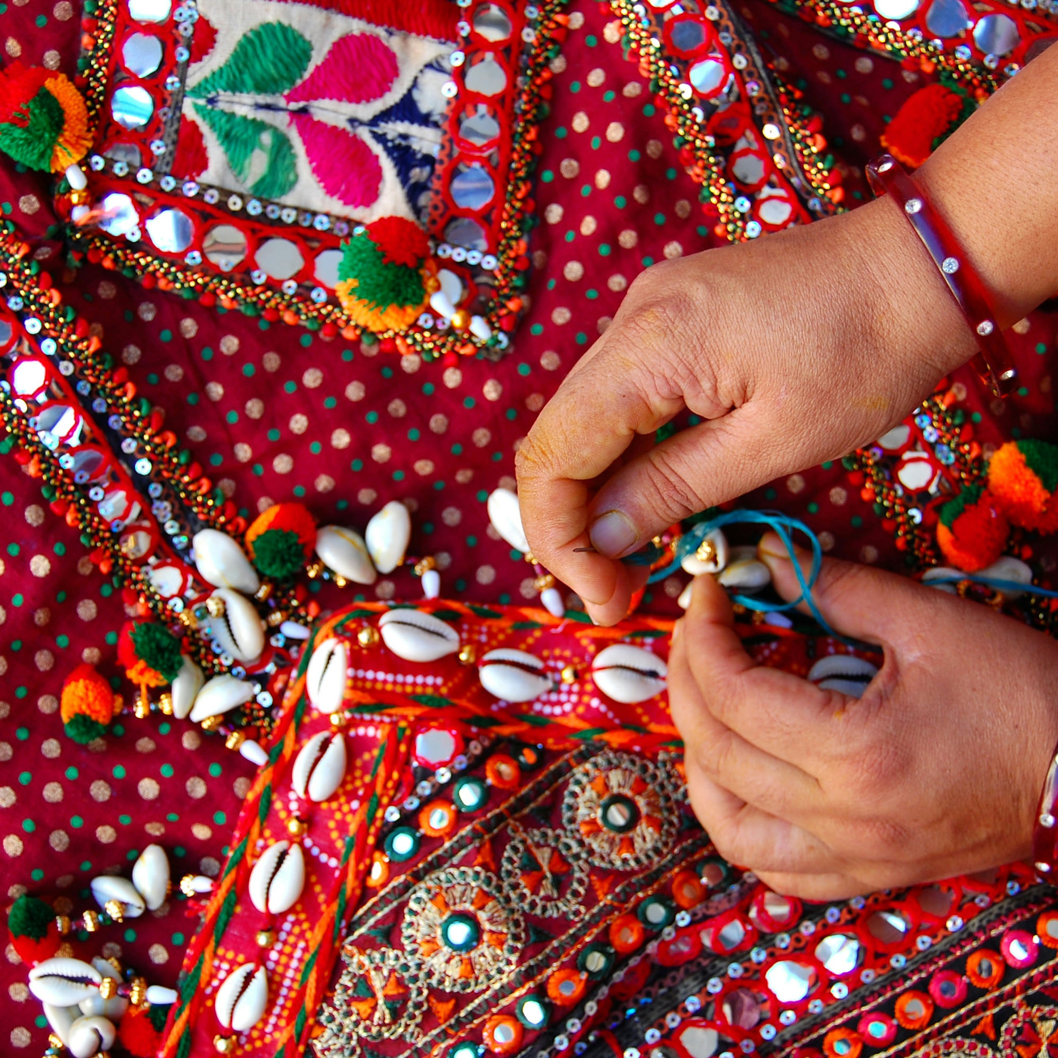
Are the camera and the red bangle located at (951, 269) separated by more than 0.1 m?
yep

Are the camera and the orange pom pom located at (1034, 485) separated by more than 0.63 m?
nope

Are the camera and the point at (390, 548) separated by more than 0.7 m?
nope

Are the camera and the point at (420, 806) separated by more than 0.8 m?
nope

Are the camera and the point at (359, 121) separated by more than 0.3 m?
yep

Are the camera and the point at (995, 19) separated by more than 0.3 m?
yep

